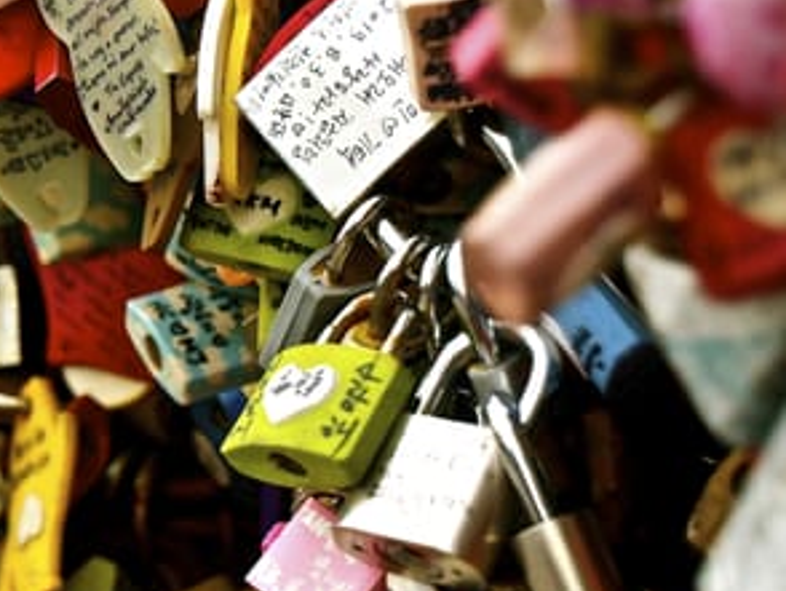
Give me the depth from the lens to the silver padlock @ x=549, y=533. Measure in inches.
22.4

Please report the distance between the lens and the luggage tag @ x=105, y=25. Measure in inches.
25.5

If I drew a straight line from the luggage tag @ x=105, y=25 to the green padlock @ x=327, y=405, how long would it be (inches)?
4.7

